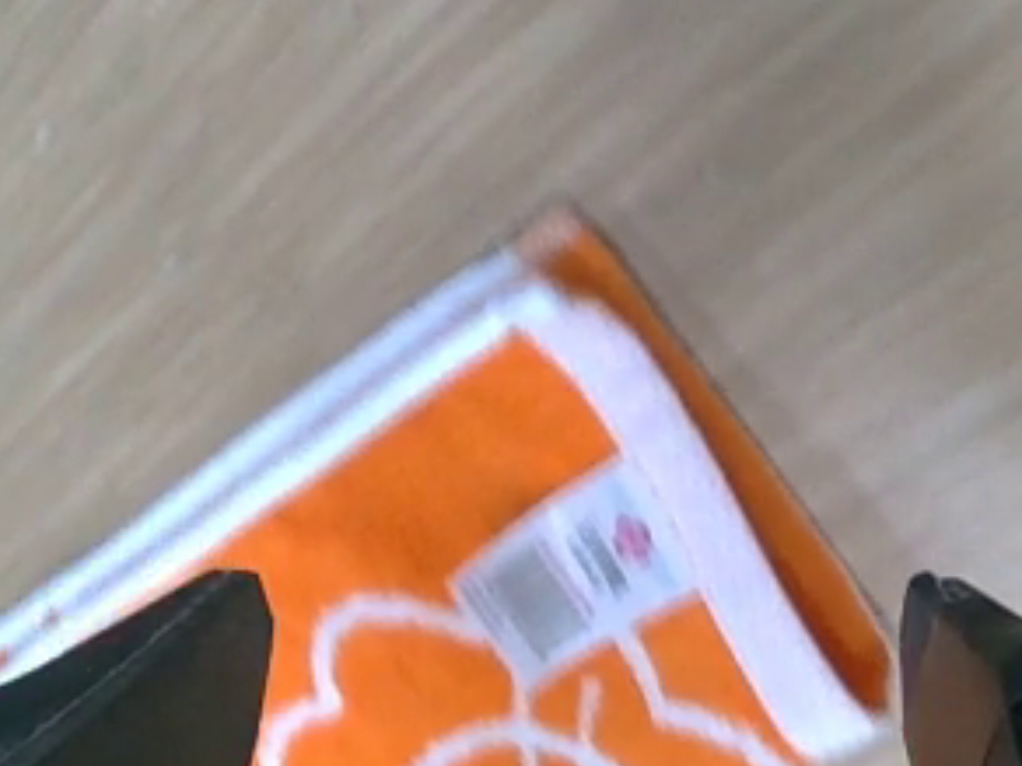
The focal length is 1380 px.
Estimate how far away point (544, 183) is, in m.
0.268
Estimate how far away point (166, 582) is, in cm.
32.8
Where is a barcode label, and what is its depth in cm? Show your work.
Pixel: (582, 568)
Endpoints: (533, 513), (609, 639)
Span in pixels = sqrt((609 - 533)**2 + (639 - 513)**2) = 147 px
True span ~ 3.1 cm
Depth = focal length * true span / span in pixels = 1380 * 3.1 / 147 = 29.1 cm
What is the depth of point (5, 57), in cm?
30.2
